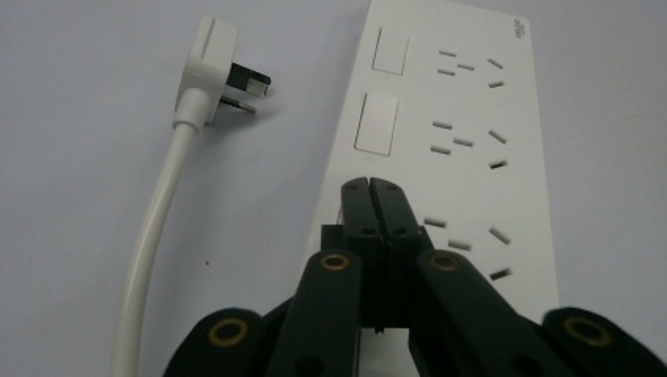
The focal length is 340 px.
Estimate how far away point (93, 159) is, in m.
0.15
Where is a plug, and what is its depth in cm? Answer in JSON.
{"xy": [211, 73], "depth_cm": 13.3}
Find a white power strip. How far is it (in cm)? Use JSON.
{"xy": [438, 134], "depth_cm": 13.7}
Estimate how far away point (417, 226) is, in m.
0.08
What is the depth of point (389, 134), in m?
0.14
